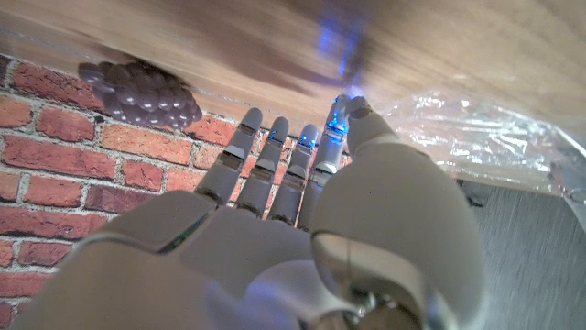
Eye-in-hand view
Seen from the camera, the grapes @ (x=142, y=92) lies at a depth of 19.5 centimetres.
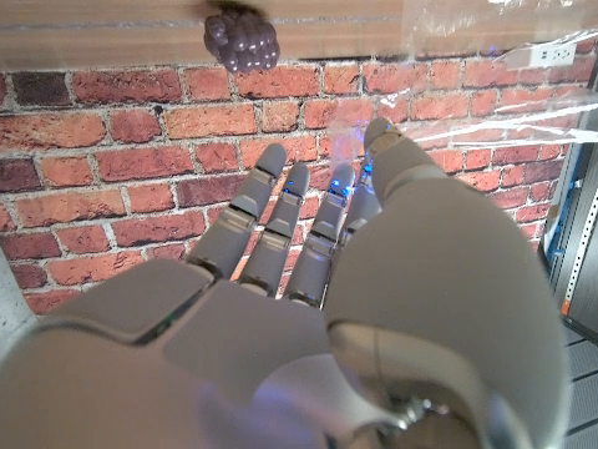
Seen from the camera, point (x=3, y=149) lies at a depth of 57.4 centimetres.
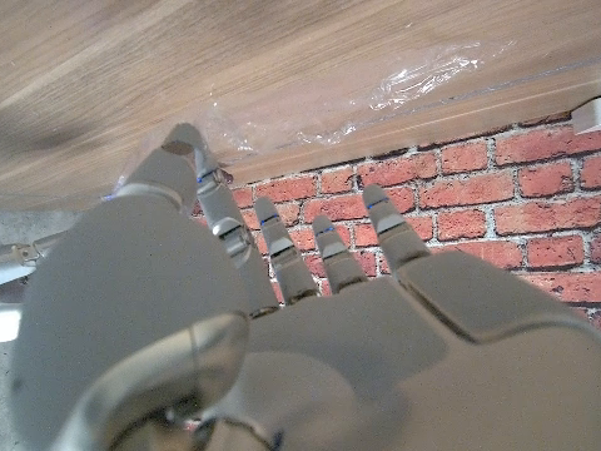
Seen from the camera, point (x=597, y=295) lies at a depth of 62.8 centimetres.
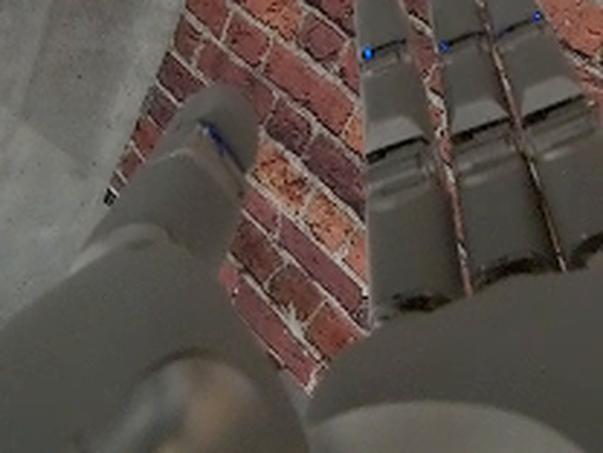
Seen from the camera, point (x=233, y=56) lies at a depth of 107.6 centimetres.
